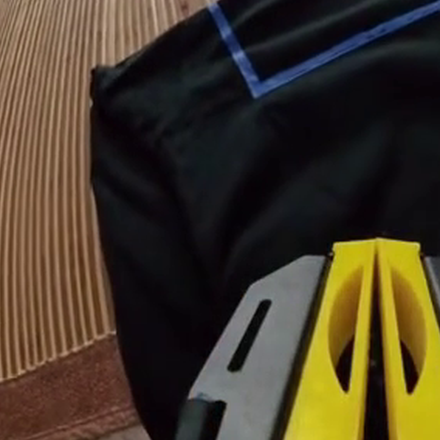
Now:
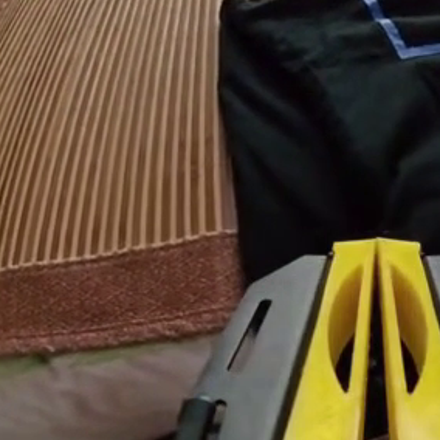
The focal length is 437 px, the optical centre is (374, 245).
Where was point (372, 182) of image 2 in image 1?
[208, 270]
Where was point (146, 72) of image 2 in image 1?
[39, 171]
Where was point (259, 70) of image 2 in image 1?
[123, 150]
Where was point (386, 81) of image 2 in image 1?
[235, 134]
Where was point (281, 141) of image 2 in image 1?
[145, 229]
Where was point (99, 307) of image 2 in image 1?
[35, 417]
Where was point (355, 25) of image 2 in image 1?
[210, 70]
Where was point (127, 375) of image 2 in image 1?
out of view
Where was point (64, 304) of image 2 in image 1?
[11, 418]
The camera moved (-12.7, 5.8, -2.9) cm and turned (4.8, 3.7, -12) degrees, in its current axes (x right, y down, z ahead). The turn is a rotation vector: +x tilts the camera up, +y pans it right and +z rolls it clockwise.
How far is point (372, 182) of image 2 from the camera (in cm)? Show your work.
Same point in image 1: (208, 270)
Lens distortion: too large to triangulate
Depth by eye ≈ 30.3 cm
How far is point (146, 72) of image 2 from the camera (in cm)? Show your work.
Same point in image 1: (39, 171)
Lens distortion: too large to triangulate
Depth by eye ≈ 40.5 cm
